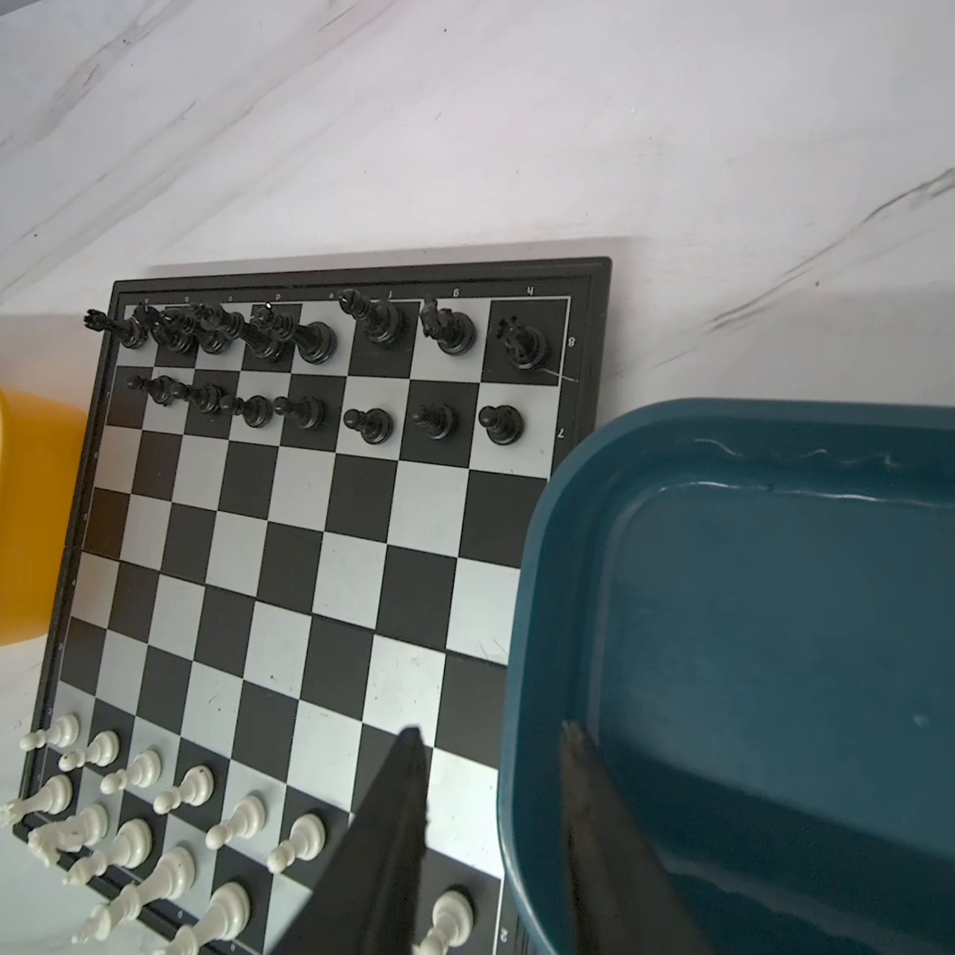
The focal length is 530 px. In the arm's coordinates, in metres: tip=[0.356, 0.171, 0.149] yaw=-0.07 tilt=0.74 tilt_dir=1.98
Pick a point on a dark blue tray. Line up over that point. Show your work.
Dark blue tray: at (902, 629)
Going straight down, the gripper lands at: (607, 643)
Error right in the image ~ 0.098 m
Error up in the image ~ 0.009 m
Image right, in the arm's axes = (cos(yaw), sin(yaw)) = (cos(-0.07), sin(-0.07)) = (0.998, -0.070)
Image up, in the arm's axes = (-sin(yaw), cos(yaw)) = (0.070, 0.998)
Move = error right * image right + error up * image up = 0.098 * (0.998, -0.070) + 0.009 * (0.070, 0.998) = (0.098, 0.002) m
Target = tip + move = (0.356, 0.171) + (0.098, 0.002) = (0.454, 0.173) m
Distance to move = sqrt(0.098**2 + 0.002**2) = 0.098 m
Lined up already (within 0.02 m)? 0.098 >= 0.02, so no
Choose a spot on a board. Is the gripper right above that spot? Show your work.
Board: at (281, 562)
Going straight down, the gripper lands at: (607, 643)
Error right in the image ~ -0.154 m
Error up in the image ~ 0.030 m
Image right, in the arm's axes = (cos(yaw), sin(yaw)) = (cos(-0.07), sin(-0.07)) = (0.998, -0.070)
Image up, in the arm's axes = (-sin(yaw), cos(yaw)) = (0.070, 0.998)
Move = error right * image right + error up * image up = -0.154 * (0.998, -0.070) + 0.030 * (0.070, 0.998) = (-0.152, 0.041) m
Target = tip + move = (0.356, 0.171) + (-0.152, 0.041) = (0.204, 0.212) m
Distance to move = sqrt((-0.152)**2 + 0.041**2) = 0.157 m
Lined up (within 0.02 m)? 0.157 >= 0.02, so no
